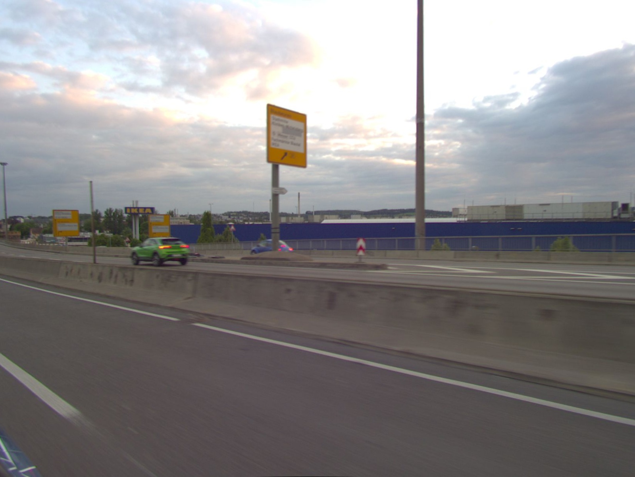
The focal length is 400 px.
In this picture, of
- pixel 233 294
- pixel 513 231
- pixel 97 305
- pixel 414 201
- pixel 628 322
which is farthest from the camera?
pixel 513 231

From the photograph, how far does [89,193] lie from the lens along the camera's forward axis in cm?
1373

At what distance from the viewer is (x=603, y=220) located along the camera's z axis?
55.8 meters

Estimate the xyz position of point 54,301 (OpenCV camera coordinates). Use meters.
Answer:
(-7.90, 1.83, 11.73)

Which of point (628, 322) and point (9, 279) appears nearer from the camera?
point (628, 322)

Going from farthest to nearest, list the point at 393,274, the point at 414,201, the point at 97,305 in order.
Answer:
the point at 414,201, the point at 393,274, the point at 97,305

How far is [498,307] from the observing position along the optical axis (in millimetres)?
5014

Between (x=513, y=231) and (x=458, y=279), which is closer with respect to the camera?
(x=458, y=279)

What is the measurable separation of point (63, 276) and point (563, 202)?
63.3m

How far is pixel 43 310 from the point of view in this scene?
9936 millimetres

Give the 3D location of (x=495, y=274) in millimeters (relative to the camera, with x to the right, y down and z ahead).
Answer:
(7003, 1360, 15760)

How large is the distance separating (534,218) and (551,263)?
47.3 m

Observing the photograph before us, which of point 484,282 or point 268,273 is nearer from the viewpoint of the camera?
point 484,282

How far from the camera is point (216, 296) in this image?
28.6 ft

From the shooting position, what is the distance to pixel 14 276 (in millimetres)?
19922

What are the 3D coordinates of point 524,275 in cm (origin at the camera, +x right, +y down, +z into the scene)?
(776, 133, 1498)

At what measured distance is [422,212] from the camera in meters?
31.1

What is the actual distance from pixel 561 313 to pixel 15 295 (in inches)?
623

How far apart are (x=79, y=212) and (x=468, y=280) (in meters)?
55.0

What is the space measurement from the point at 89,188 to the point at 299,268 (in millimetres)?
9533

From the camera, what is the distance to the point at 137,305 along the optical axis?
31.8 ft

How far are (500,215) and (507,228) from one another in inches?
518

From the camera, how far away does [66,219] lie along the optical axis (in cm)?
5267
